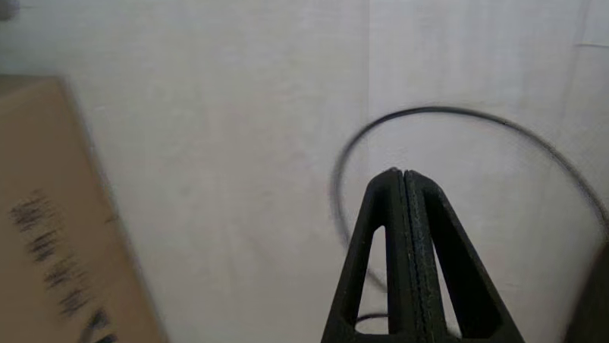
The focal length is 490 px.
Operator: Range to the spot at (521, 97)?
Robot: 49.5 cm
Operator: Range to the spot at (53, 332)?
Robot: 70.2 cm
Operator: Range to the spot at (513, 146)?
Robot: 52.3 cm
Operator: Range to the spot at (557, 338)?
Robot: 62.6 cm
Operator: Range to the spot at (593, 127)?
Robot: 48.3 cm
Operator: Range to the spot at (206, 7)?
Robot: 56.9 cm
